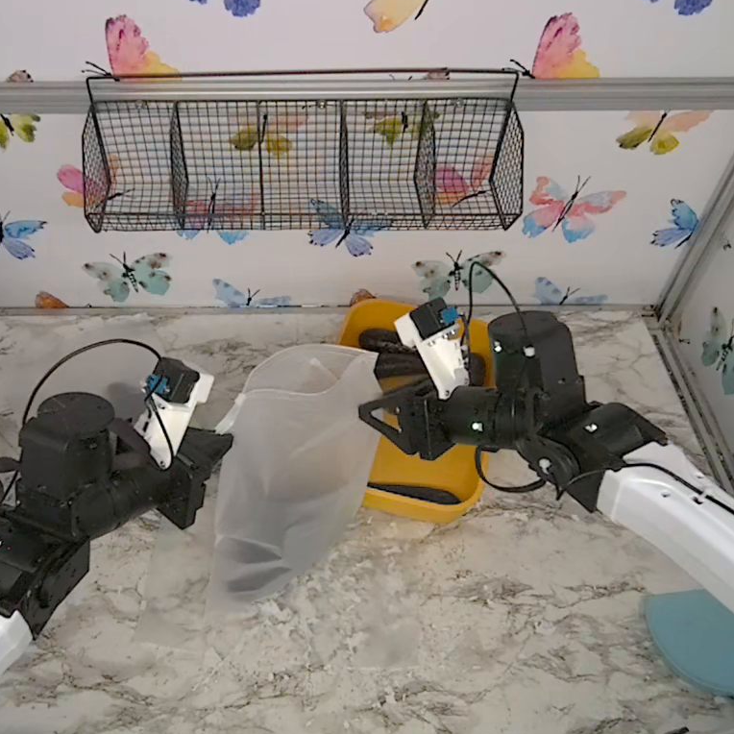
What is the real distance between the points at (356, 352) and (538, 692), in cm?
45.2
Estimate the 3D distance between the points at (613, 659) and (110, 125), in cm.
92.3
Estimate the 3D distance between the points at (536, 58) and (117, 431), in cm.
74.9
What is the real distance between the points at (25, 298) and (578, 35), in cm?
93.4
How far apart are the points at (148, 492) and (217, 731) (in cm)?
35.9
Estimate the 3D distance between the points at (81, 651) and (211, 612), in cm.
16.2
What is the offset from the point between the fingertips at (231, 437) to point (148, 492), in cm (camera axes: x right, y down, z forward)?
-6.3, 3.9, -10.1
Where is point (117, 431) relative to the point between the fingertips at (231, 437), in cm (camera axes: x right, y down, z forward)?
-7.5, -1.7, -16.2
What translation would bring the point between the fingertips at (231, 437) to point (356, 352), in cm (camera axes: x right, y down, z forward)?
13.4, -8.9, 8.5
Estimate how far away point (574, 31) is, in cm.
91.3
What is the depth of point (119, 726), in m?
0.821
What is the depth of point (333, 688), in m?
0.846
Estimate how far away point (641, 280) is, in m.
1.227
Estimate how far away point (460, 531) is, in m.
0.974
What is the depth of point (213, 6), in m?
0.890
